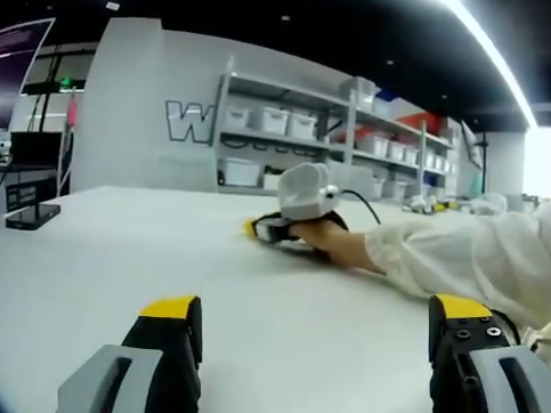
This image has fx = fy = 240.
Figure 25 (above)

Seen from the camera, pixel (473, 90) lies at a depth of 2.63 m.
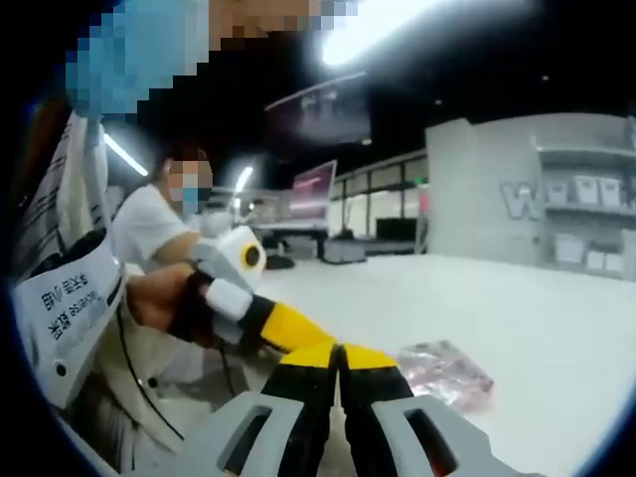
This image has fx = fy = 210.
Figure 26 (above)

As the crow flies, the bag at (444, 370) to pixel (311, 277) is 0.38 m.
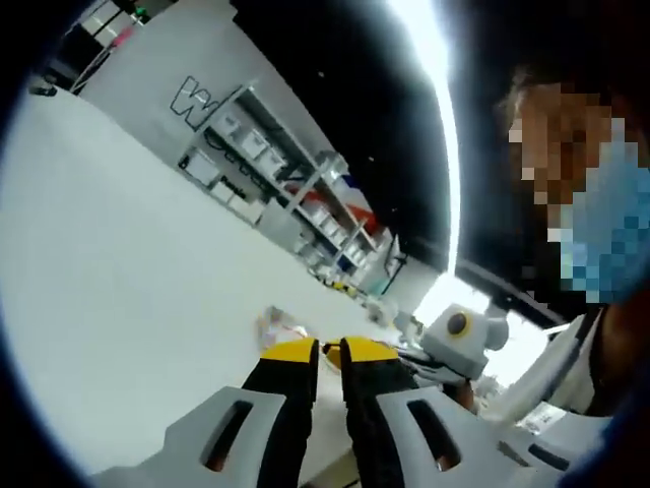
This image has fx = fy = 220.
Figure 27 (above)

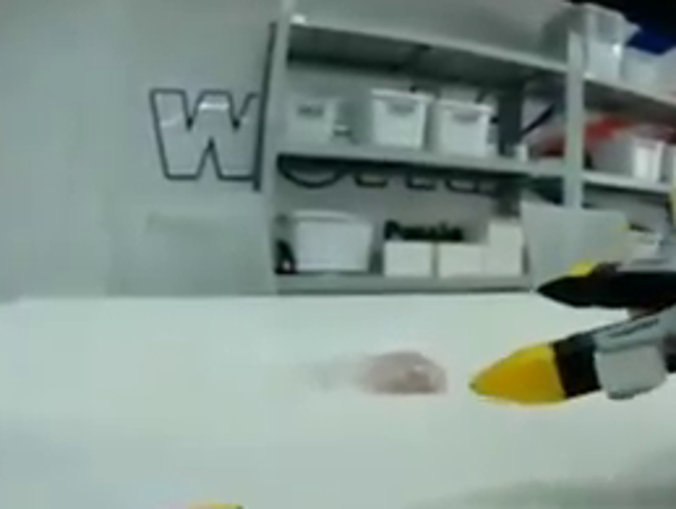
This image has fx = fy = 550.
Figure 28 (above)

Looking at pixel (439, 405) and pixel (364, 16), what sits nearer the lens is pixel (439, 405).
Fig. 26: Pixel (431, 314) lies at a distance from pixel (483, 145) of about 3.02 m.
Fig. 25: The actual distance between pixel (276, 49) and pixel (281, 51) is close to 0.08 m.
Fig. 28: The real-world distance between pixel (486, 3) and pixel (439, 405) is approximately 3.29 m.
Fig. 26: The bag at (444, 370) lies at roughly 0.14 m from the camera.
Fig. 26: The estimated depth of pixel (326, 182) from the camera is 0.77 m.
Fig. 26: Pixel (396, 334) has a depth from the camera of 0.22 m.
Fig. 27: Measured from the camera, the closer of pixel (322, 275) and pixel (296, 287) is pixel (296, 287).
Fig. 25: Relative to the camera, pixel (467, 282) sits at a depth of 0.17 m.
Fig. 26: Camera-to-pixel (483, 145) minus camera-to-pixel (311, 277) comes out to 1.59 m.
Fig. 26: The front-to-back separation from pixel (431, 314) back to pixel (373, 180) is 4.48 m.
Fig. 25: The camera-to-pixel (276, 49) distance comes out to 2.75 m.
